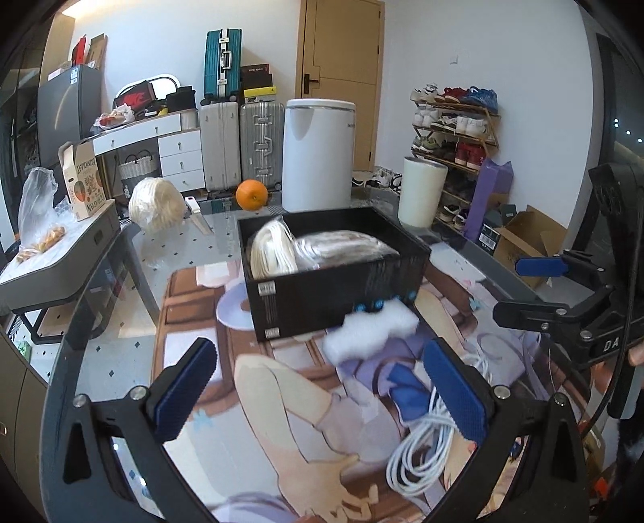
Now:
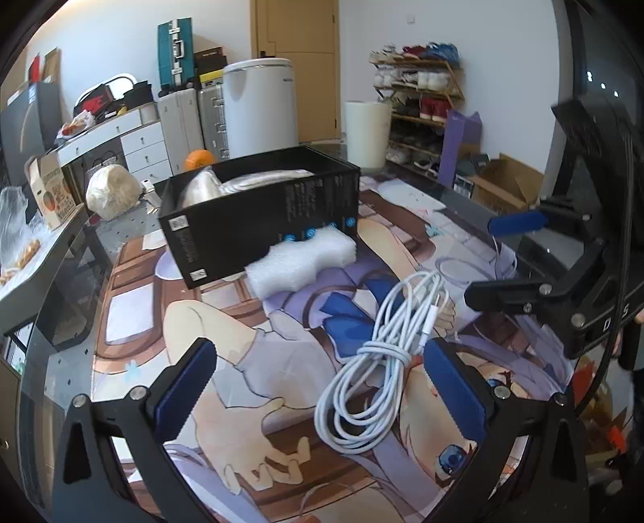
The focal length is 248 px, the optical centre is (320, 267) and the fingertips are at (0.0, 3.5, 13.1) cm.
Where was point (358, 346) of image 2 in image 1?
[419, 414]
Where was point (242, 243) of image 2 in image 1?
[319, 309]
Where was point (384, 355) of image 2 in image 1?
[440, 424]
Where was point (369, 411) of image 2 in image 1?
[427, 465]
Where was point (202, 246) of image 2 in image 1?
[282, 309]
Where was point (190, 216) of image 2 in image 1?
[278, 283]
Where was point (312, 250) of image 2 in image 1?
[383, 324]
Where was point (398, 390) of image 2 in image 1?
[448, 450]
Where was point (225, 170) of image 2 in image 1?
[296, 223]
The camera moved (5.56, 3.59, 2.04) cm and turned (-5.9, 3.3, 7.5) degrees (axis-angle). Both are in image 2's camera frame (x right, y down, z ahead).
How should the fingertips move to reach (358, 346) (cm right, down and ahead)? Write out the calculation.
Match in image 1: (419, 414)
Lens distortion: too large to triangulate
Depth by eye ~ 15.6 cm
Right of the camera ~ 2.5 cm
Down from the camera ~ 5.2 cm
Offset = (right, down, depth) - fingertips = (2.5, 5.2, 15.6) - (0.0, 3.5, 13.1) = (2.5, 1.7, 2.5) cm
Would the fingertips close on that exact spot? no
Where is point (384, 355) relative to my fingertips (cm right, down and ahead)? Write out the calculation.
Match in image 1: (440, 424)
Lens distortion: too large to triangulate
Depth by eye ~ 13.6 cm
Right of the camera ~ 3.7 cm
Down from the camera ~ 5.2 cm
Offset = (right, down, depth) - fingertips = (3.7, 5.2, 13.6) - (0.0, 3.5, 13.1) = (3.7, 1.7, 0.5) cm
Would the fingertips close on that exact spot? maybe
